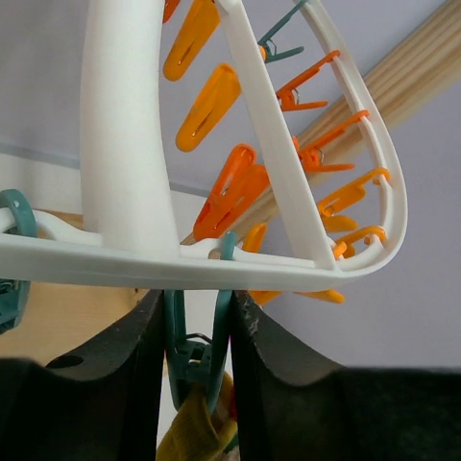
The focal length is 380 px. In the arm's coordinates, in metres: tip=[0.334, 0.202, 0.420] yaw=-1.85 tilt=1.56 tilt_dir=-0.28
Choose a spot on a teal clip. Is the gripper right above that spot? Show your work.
Teal clip: at (193, 360)
Where the gripper would land: (6, 445)
Error right in the image: about -0.001 m
Error up in the image: about -0.030 m (measured in the arm's xy plane; from this camera angle, the point appears above the landing spot)
Image right, in the arm's axes = (cos(yaw), sin(yaw)) = (cos(-1.85), sin(-1.85)) = (-0.276, -0.961)
Image up, in the arm's axes = (-sin(yaw), cos(yaw)) = (0.961, -0.276)
Move = error right * image right + error up * image up = -0.001 * (-0.276, -0.961) + (-0.030) * (0.961, -0.276) = (-0.029, 0.009) m
Target = tip + move = (0.334, 0.202) + (-0.029, 0.009) = (0.305, 0.211) m
Distance to move = sqrt((-0.029)^2 + 0.009^2) = 0.030 m
Lined up (within 0.02 m)? 0.030 >= 0.02, so no
